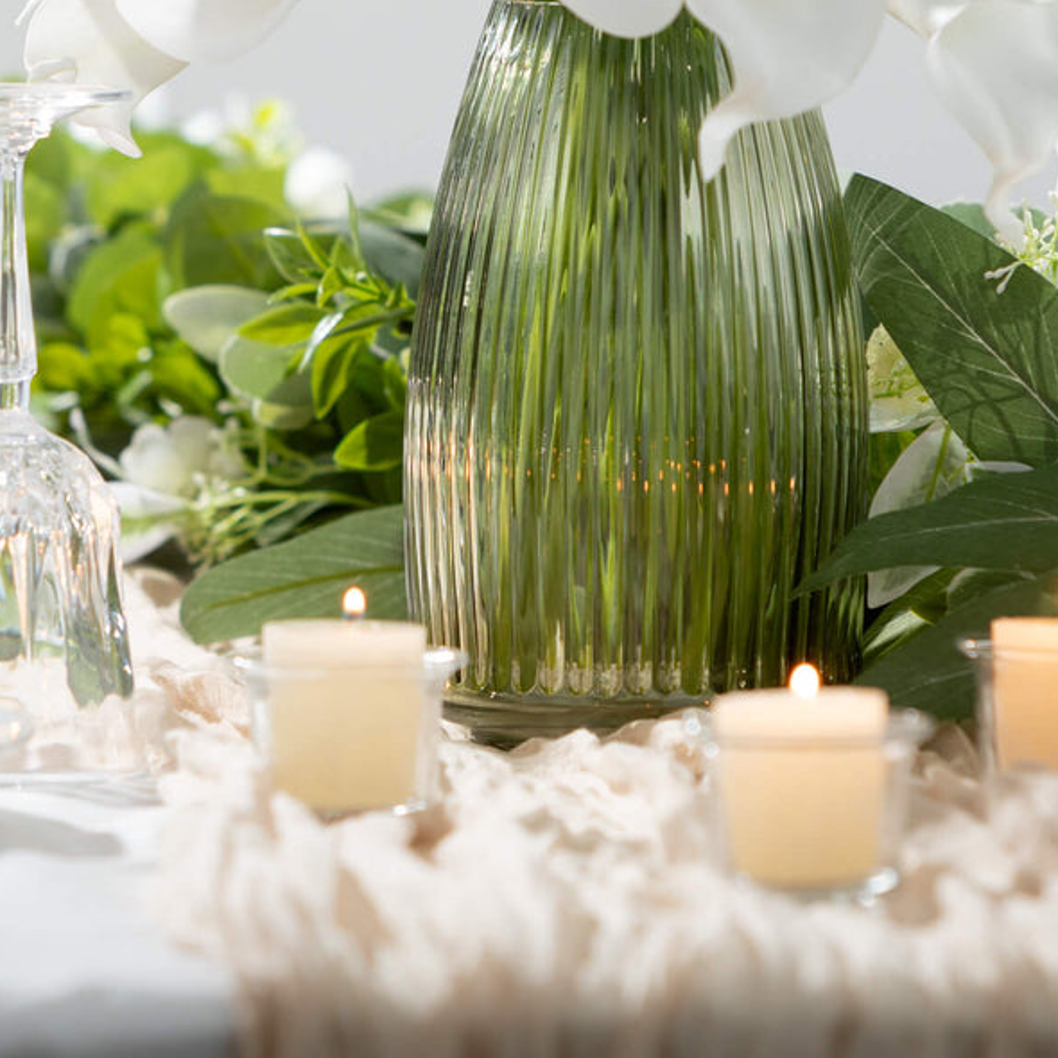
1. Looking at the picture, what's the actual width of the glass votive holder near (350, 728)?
1.8 in
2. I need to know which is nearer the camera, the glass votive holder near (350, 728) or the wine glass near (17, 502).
The glass votive holder
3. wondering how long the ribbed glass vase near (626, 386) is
7.4 in
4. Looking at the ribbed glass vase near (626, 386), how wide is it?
4.9 in
